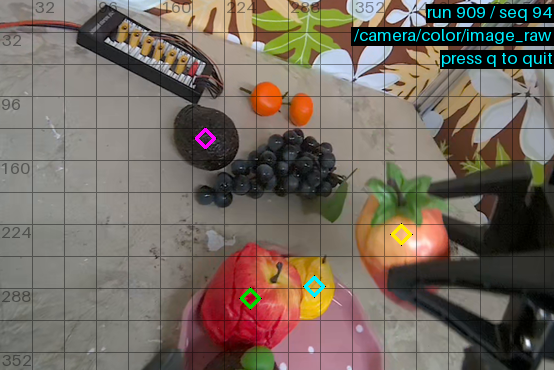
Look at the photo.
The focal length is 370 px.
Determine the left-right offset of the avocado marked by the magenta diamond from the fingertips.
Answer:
left: 4.4 in
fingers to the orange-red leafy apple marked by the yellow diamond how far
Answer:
4.1 in
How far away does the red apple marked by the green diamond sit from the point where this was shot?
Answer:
10.1 in
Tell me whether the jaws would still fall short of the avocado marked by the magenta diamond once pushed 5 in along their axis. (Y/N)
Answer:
Y
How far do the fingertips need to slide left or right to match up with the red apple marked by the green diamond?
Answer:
left: 1.9 in
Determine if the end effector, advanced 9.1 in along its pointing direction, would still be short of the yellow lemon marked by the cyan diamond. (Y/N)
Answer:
N
